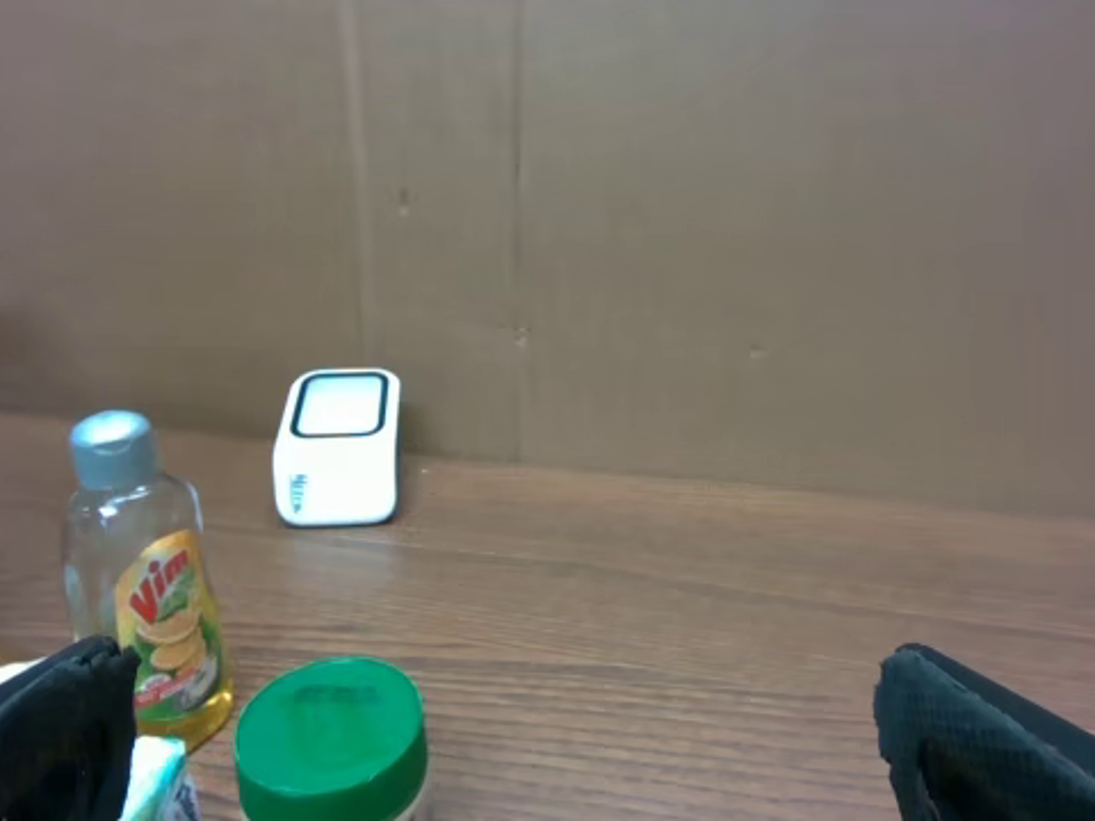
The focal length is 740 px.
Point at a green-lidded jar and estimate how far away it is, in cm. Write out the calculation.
Position in the image: (331, 726)
Edges: (236, 738), (425, 738)
Size in the image = 425 - 236 = 189 px
Physical size ≈ 6.4 cm
Distance = focal length · physical size / size in the image = 740 · 6.4 / 189 = 25.1 cm
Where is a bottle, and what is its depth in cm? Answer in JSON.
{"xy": [138, 591], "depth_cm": 31.6}
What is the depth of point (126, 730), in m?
0.094
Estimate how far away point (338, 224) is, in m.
0.644
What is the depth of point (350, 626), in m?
0.445
